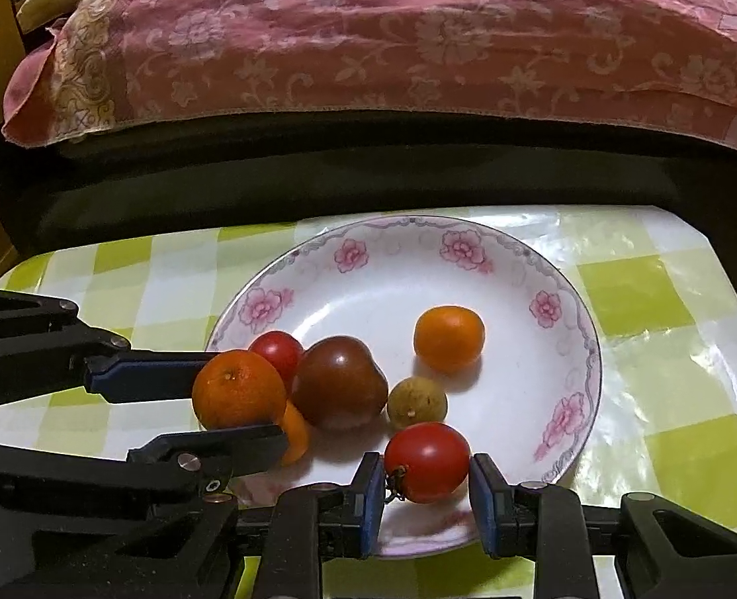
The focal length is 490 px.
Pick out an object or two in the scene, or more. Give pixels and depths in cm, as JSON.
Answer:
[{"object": "red tomato", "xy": [427, 460], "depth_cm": 13.5}]

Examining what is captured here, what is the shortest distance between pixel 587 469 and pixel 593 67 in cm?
21.9

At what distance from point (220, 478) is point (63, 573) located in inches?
3.31

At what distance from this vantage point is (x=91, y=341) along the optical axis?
0.144m

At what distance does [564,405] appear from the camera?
184 mm

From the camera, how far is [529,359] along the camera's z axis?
0.214 meters

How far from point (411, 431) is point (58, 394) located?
0.236 meters

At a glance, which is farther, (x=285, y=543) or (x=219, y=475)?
(x=219, y=475)

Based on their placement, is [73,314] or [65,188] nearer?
[73,314]

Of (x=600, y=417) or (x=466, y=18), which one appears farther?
(x=466, y=18)

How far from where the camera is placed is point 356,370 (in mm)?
193

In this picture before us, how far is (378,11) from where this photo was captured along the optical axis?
9.68 inches

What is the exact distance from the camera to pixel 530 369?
0.210 m

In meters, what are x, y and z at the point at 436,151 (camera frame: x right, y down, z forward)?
(0.039, -0.089, 0.284)

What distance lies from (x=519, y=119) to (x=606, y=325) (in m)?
0.134

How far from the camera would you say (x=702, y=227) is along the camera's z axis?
0.921ft

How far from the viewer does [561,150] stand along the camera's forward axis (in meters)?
0.268

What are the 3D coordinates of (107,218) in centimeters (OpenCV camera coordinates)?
(-20.6, -6.7, 34.4)
